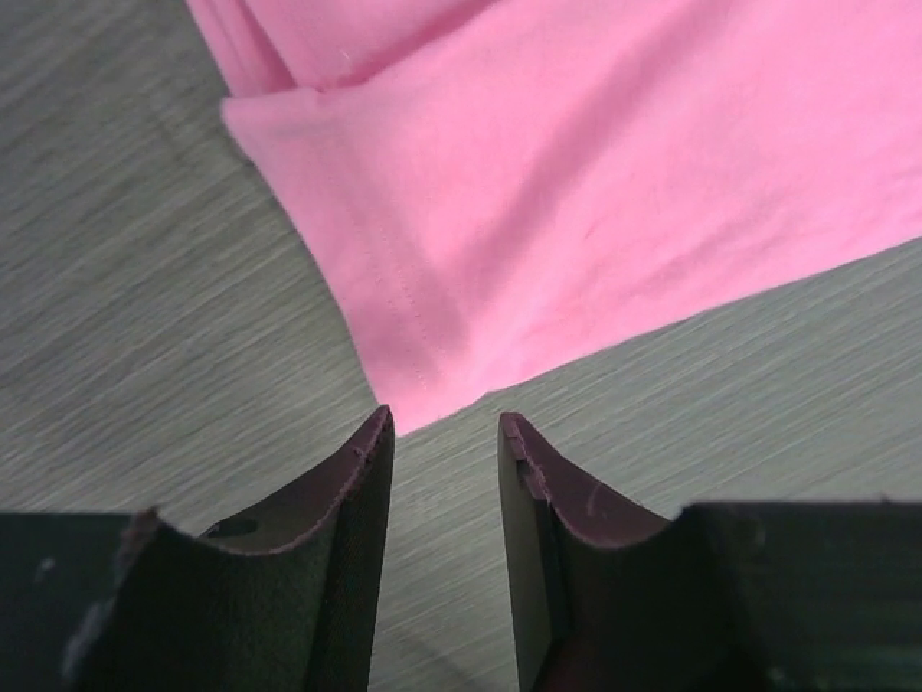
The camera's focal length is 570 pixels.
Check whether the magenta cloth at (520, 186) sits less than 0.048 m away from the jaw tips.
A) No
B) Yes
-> A
